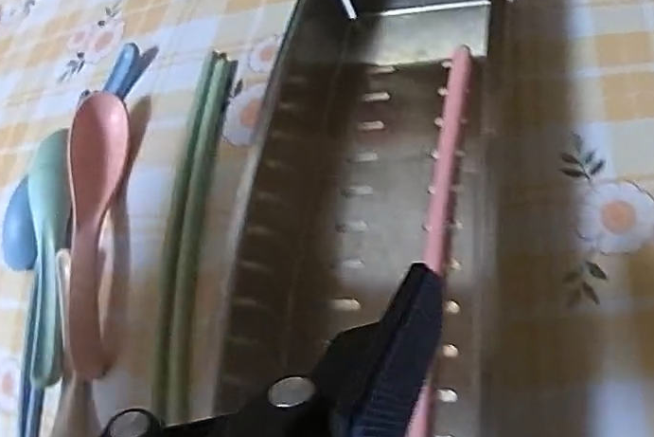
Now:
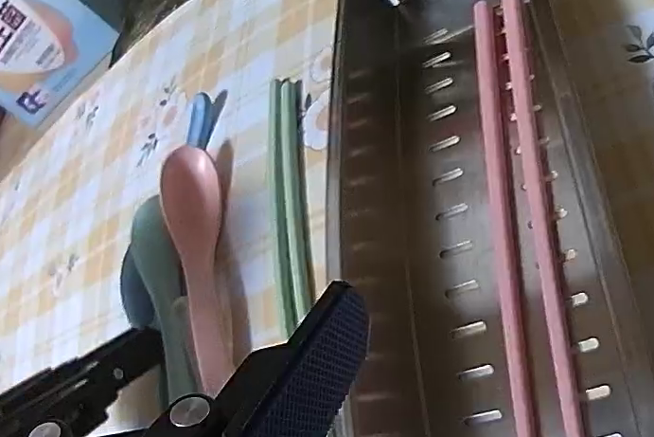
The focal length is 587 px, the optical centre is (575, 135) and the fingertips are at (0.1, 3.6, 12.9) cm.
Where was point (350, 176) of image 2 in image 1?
[260, 187]
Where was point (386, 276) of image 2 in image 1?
[268, 303]
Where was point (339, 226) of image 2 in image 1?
[238, 234]
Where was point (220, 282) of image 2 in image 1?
[107, 247]
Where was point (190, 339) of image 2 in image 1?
[63, 298]
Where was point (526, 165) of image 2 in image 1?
[430, 243]
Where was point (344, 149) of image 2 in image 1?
[261, 156]
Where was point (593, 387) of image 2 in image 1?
out of view
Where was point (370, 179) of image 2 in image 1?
[276, 199]
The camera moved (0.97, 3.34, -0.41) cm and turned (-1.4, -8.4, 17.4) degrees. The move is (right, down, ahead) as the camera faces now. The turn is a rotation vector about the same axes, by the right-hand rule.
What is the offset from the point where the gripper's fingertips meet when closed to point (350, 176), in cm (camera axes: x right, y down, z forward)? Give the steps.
Match in image 1: (260, 187)
Lens distortion: too large to triangulate
Estimated depth ≈ 20.3 cm
Right of the camera ≈ -8.2 cm
Down from the camera ≈ 1.5 cm
From the fingertips = (right, down, depth) - fingertips = (-8.2, 1.5, 20.3) - (0.1, 3.6, 12.9) = (-8.3, -2.1, 7.4) cm
Is that point where the fingertips would close? no
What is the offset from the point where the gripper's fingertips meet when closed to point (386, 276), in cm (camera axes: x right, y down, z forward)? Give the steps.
Match in image 1: (268, 303)
Lens distortion: too large to triangulate
Estimated depth ≈ 19.8 cm
Right of the camera ≈ -6.7 cm
Down from the camera ≈ 5.0 cm
From the fingertips = (right, down, depth) - fingertips = (-6.7, 5.0, 19.8) - (0.1, 3.6, 12.9) = (-6.8, 1.4, 6.9) cm
Is that point where the fingertips would close? no
